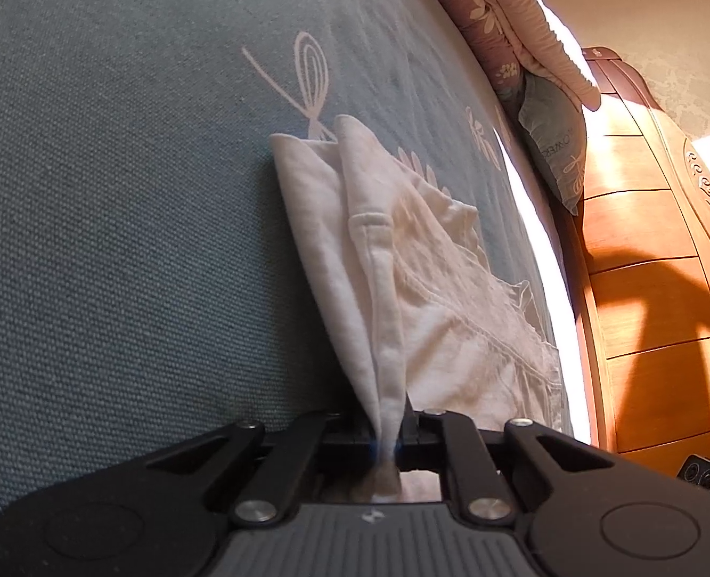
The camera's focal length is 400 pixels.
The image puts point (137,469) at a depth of 0.065 m.
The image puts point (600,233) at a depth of 0.996 m.
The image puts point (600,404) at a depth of 0.823 m.
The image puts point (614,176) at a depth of 1.040 m.
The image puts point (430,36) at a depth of 0.435 m.
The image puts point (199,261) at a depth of 0.097 m.
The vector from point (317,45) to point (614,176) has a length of 1.234 m.
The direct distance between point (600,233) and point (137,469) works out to 1.219 m.
